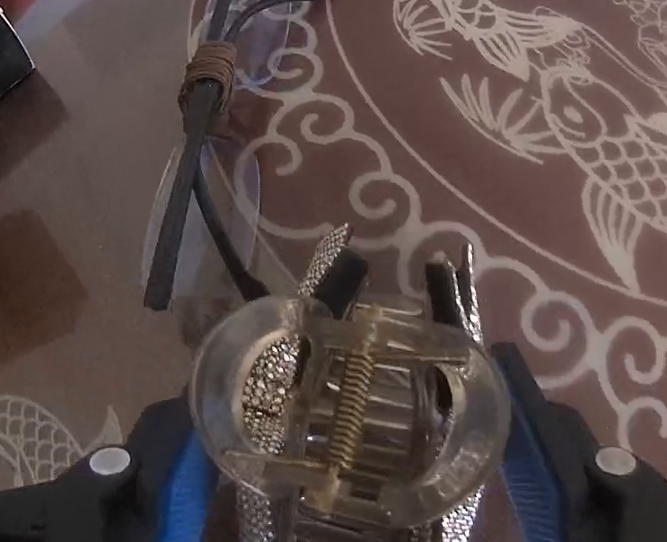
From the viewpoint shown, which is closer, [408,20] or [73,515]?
[73,515]

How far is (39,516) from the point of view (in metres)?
0.071

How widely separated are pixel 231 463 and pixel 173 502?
0.043ft

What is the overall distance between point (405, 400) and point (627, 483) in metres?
0.039

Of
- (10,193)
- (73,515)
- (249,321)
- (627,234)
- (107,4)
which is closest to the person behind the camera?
(73,515)

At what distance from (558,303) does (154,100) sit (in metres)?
0.138

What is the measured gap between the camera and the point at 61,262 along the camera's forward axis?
0.490 ft

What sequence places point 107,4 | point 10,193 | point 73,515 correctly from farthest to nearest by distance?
point 107,4, point 10,193, point 73,515

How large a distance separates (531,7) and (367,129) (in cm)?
8.1

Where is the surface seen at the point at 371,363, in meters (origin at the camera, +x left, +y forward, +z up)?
(-0.006, 0.092, -0.016)

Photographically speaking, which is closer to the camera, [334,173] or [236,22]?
[334,173]

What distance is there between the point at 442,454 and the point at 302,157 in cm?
9.7

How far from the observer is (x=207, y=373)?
92 mm

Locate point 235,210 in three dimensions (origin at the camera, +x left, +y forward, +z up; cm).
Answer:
(2.7, 15.1, 1.6)

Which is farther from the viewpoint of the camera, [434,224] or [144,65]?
[144,65]

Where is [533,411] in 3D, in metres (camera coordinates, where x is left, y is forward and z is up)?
(-0.035, 0.091, -0.026)

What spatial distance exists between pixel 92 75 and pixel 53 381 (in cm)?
10.8

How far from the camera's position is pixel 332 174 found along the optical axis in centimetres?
15.2

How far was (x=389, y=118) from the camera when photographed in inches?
6.21

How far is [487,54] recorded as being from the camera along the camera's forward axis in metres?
0.164

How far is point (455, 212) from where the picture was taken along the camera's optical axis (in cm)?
14.5

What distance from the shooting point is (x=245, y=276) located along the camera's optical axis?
0.142 m

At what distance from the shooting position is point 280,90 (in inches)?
6.50
